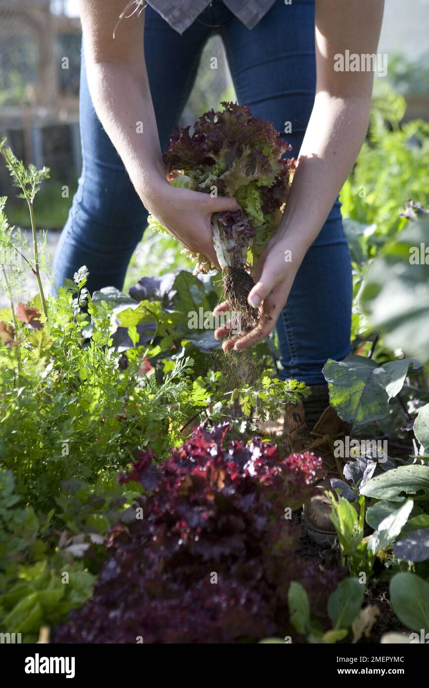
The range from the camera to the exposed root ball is 137 centimetres.
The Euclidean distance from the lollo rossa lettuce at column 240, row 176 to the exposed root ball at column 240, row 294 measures 16 centimetres.
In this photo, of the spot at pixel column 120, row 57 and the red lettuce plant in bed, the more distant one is the spot at pixel column 120, row 57.
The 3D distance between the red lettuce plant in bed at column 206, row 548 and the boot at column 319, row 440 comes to 49 centimetres.
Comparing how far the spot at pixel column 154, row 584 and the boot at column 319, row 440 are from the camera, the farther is the boot at column 319, row 440.
